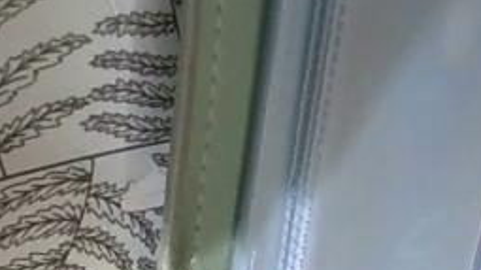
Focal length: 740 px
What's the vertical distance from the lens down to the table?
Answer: It's 0.074 metres up.
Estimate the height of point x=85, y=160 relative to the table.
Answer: Its height is 0.000 metres.
